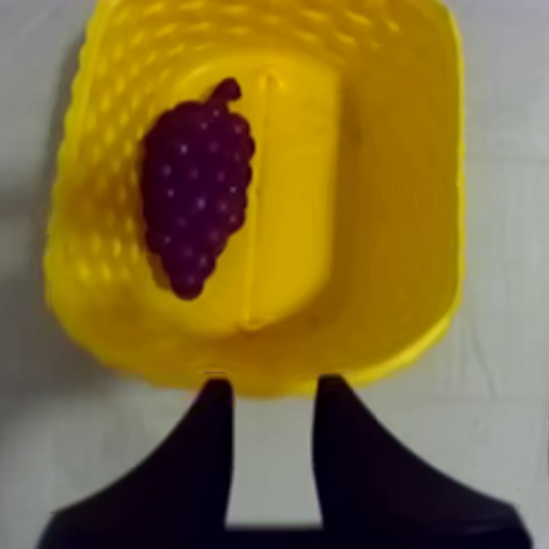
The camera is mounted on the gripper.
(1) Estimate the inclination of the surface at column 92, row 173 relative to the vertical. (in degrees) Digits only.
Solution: 9
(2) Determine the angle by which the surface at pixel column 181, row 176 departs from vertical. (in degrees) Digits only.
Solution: 77
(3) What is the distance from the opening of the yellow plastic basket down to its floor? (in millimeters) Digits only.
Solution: 109
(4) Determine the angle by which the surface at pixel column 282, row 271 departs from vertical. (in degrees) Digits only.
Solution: 89
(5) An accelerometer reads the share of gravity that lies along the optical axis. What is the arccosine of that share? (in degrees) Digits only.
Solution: 5
